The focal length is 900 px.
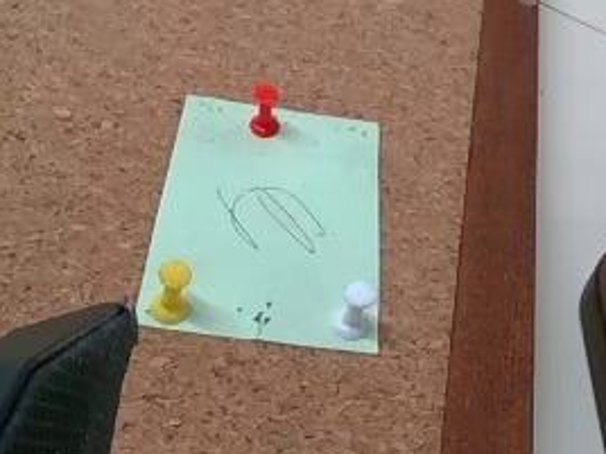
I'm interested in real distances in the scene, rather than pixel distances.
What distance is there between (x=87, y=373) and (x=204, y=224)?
4.35 inches

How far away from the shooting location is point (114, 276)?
18.5 cm

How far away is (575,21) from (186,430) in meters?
0.214

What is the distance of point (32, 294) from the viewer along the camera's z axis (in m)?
0.178

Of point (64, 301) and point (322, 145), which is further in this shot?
point (322, 145)

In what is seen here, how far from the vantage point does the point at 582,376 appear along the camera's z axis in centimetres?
19.7

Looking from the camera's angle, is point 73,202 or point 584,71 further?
point 584,71

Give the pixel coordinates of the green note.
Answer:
(276, 224)

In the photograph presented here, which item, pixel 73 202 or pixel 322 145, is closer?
pixel 73 202

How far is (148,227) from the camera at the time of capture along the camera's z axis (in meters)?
0.195

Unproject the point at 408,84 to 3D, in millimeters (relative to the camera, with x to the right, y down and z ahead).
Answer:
(29, -39, 245)

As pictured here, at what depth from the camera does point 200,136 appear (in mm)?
217

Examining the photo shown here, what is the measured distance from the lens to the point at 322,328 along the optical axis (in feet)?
0.595

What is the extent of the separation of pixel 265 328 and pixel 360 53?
10.4 cm

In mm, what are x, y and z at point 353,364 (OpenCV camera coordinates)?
(10, 28, 177)

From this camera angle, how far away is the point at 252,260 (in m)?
0.191

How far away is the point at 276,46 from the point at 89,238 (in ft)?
0.287

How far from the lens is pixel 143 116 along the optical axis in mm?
220
